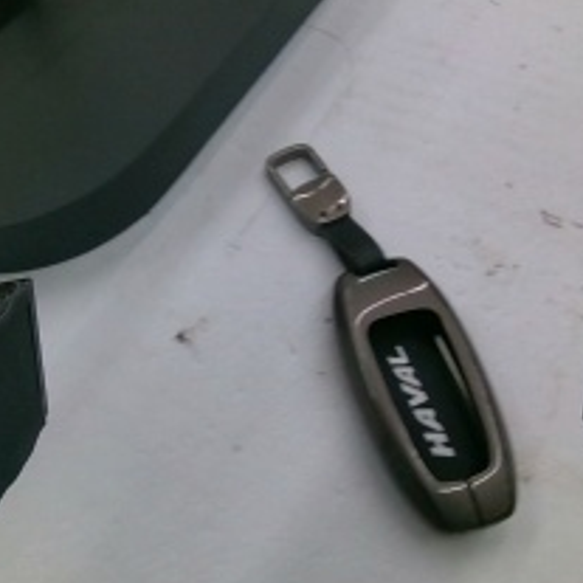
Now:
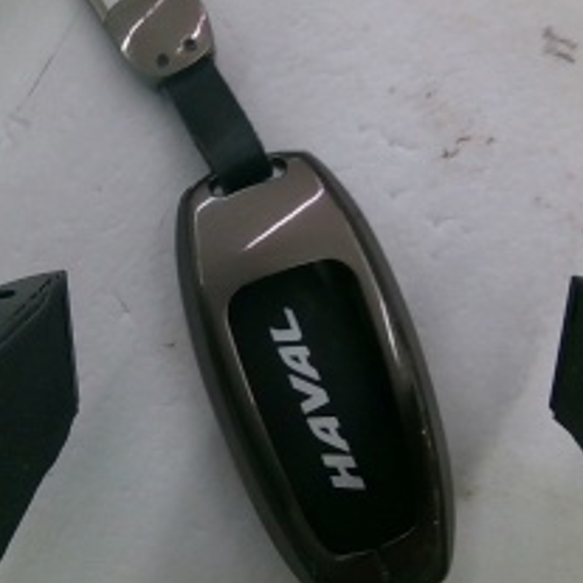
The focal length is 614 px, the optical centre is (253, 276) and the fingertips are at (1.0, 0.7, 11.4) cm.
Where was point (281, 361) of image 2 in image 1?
[394, 375]
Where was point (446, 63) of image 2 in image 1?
[484, 226]
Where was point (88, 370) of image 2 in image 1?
[268, 387]
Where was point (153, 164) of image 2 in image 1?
[313, 271]
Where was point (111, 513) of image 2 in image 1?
[279, 481]
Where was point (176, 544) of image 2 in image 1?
[323, 506]
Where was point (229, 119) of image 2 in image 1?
[363, 241]
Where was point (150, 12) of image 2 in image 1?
[316, 191]
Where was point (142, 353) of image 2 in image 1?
[303, 378]
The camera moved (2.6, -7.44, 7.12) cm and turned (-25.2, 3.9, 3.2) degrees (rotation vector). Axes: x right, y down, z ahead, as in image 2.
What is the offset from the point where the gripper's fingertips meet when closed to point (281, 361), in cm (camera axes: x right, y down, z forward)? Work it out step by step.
Match in image 1: (394, 375)
Lens distortion: small
With the camera's turn undone = (394, 375) rotated by (25.2, -3.9, -3.2) degrees = (351, 93)
Parallax in y = 93 - 361 = -268 px
Pixels from centre = 93 - 276 = -183 px
Depth = (focal length * move down - pixels from centre * move ahead) / parallax = (614 * (-7.44) - (-183) * 7.12) / (-268) = (-4568.16 - (-1302.96)) / (-268) = -3265.2 / (-268) = 12.2 cm
Right of the camera = (x - centre x) * depth / focal length = (281 - 253) * 12.2 / 614 = 0.6 cm
Down from the camera = (y - centre y) * depth / focal length = (361 - 276) * 12.2 / 614 = 1.7 cm
From the fingertips = (right, down, depth) - fingertips = (0.6, 1.7, 12.2) - (1.0, 0.7, 11.4) = (-0.4, 1.0, 0.8) cm
Would the fingertips close on that exact spot? maybe
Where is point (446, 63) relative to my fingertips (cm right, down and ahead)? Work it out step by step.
Match in image 1: (484, 226)
Lens distortion: small
With the camera's turn undone = (484, 226) rotated by (25.2, -3.9, -3.2) degrees = (456, -85)
Parallax in y = -85 - 63 = -148 px
Pixels from centre = -85 - 276 = -361 px
Depth = (focal length * move down - pixels from centre * move ahead) / parallax = (614 * (-7.44) - (-361) * 7.12) / (-148) = (-4568.16 - (-2570.32)) / (-148) = -1997.84 / (-148) = 13.5 cm
Right of the camera = (x - centre x) * depth / focal length = (446 - 253) * 13.5 / 614 = 4.2 cm
Down from the camera = (y - centre y) * depth / focal length = (63 - 276) * 13.5 / 614 = -4.7 cm
From the fingertips = (right, down, depth) - fingertips = (4.2, -4.7, 13.5) - (1.0, 0.7, 11.4) = (3.2, -5.4, 2.1) cm
Would the fingertips close on that exact spot? no
